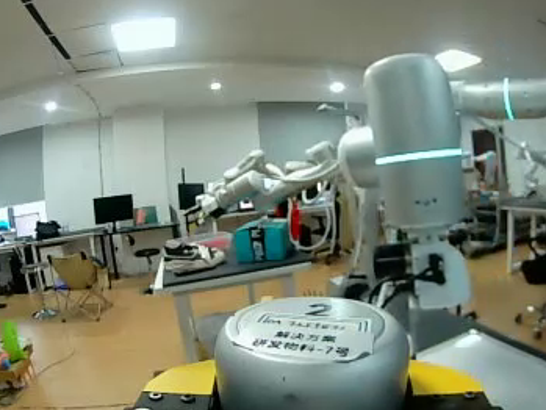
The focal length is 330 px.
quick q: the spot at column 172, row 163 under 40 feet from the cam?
Yep.
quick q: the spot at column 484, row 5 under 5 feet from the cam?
Nope.
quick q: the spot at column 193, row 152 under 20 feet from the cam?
Yep.
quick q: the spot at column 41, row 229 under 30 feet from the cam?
Yep.
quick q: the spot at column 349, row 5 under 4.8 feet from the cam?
Nope.
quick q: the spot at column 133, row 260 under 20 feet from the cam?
Yep.
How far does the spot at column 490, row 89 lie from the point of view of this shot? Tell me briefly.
Somewhere near 2.0 feet.
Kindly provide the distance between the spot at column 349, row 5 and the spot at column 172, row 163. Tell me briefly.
About 11.2 feet apart.
